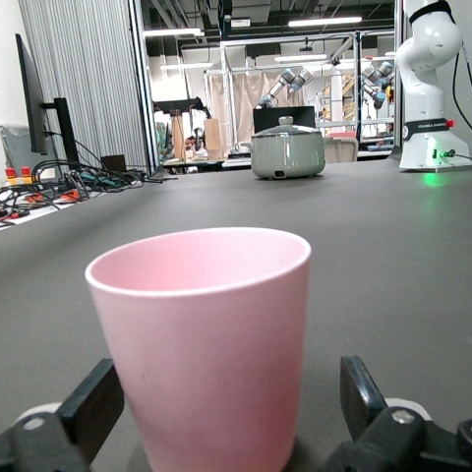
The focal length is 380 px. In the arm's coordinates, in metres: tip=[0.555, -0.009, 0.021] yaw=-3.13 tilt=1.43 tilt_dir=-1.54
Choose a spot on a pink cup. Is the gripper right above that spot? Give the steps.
Pink cup: pixel (201, 309)
Where the gripper would land: (238, 419)
Error right in the image ~ 0.002 m
Error up in the image ~ -0.059 m (as if seen from straight overhead; perspective puts the point's pixel above the landing spot)
Image right, in the arm's axes = (cos(yaw), sin(yaw)) = (cos(-3.13), sin(-3.13)) = (-1.000, -0.012)
Image up, in the arm's axes = (-sin(yaw), cos(yaw)) = (0.012, -1.000)
Move = error right * image right + error up * image up = 0.002 * (-1.000, -0.012) + (-0.059) * (0.012, -1.000) = (-0.003, 0.059) m
Target = tip + move = (0.555, -0.009) + (-0.003, 0.059) = (0.552, 0.050) m
Length of the move = sqrt((-0.003)**2 + 0.059**2) = 0.059 m
Lined up (within 0.02 m)? 0.059 >= 0.02, so no
